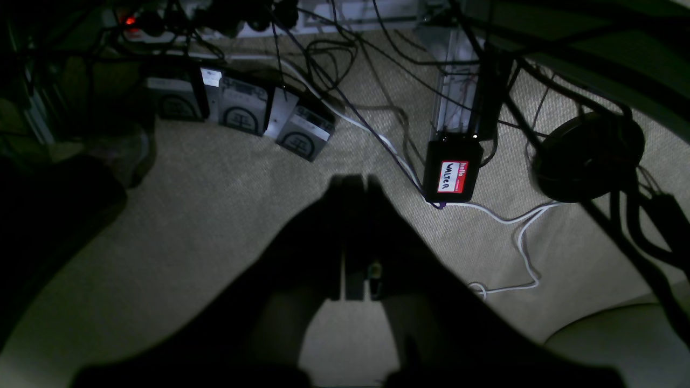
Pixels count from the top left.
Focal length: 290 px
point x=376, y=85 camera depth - 497 millimeters
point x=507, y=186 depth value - 609 millimeters
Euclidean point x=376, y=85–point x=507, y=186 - 347 millimeters
